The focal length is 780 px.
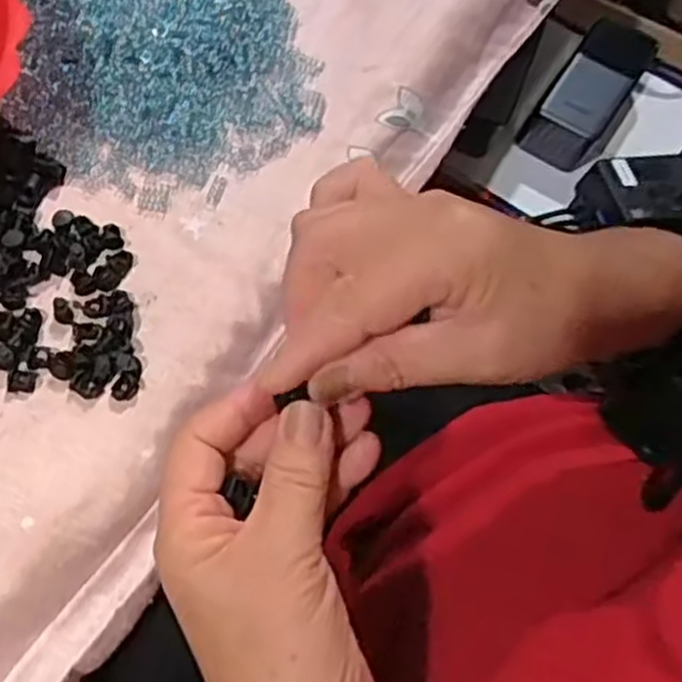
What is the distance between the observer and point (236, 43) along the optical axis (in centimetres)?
47.2

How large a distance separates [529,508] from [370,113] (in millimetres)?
238

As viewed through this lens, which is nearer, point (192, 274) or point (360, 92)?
point (192, 274)

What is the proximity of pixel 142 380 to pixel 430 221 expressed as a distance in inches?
6.80

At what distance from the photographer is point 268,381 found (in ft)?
0.975

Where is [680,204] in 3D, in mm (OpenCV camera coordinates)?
(239, -106, 651)

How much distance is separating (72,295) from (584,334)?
0.241 metres

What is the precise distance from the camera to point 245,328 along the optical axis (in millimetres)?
407

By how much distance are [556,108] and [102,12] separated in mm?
381

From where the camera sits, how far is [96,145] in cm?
43.4

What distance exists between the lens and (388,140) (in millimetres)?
482

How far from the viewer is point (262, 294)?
16.35 inches

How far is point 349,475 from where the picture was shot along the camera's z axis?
1.051ft

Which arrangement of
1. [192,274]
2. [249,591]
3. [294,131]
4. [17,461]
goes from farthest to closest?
1. [294,131]
2. [192,274]
3. [17,461]
4. [249,591]

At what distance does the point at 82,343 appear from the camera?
383 mm

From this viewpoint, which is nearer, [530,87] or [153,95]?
[153,95]

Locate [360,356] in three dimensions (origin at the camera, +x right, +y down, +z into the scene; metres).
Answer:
(0.004, 0.004, 0.295)

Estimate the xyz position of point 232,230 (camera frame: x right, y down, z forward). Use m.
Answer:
(-0.063, -0.063, 0.431)

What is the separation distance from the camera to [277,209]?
1.446 feet

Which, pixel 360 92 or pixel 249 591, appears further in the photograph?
pixel 360 92

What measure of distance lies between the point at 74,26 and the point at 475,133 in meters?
0.362

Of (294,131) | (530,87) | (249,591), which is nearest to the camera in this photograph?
(249,591)

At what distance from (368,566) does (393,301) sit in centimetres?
21.0
